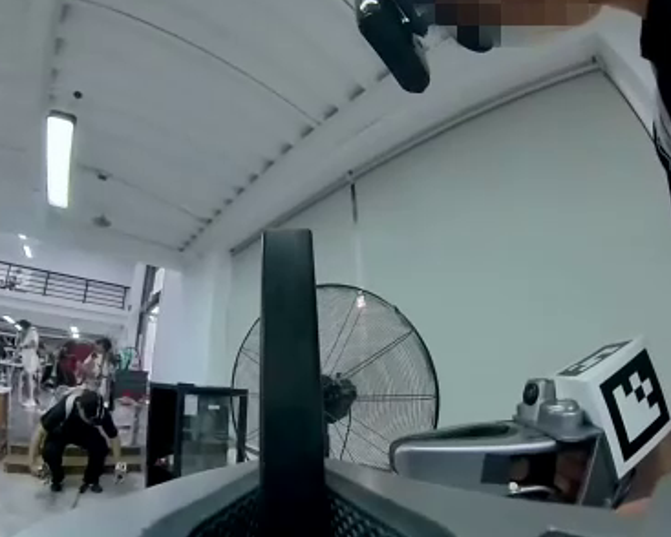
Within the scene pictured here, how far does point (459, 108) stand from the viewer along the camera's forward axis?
160.8 cm

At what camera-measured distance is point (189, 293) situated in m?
3.247

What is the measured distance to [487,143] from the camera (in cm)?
150.9

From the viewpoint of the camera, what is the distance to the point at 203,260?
315.3 cm

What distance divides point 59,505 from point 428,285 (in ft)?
9.954

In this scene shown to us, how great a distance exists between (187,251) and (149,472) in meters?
2.948

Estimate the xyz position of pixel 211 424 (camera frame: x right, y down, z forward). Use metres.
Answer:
(-0.648, 0.817, 1.205)

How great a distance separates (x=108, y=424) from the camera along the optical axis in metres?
1.625

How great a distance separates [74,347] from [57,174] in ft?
8.179

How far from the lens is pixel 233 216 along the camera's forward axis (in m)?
2.687

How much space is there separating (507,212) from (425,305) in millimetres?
645

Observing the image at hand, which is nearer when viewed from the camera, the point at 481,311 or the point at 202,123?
the point at 481,311

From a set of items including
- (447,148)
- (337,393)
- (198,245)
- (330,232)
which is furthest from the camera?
(198,245)

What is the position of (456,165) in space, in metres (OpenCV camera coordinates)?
(0.712, -0.619, 1.605)

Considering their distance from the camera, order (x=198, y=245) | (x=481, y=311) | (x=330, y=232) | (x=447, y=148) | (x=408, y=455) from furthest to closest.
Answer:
1. (x=198, y=245)
2. (x=330, y=232)
3. (x=447, y=148)
4. (x=481, y=311)
5. (x=408, y=455)

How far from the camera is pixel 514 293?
1.228 meters

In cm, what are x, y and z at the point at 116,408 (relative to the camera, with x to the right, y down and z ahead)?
(-265.3, 162.2, 241.9)

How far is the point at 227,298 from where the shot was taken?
286.7cm

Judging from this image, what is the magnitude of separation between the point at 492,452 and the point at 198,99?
2.251m

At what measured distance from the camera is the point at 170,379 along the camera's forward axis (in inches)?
121.60

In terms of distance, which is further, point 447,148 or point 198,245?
point 198,245

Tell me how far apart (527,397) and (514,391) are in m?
1.211
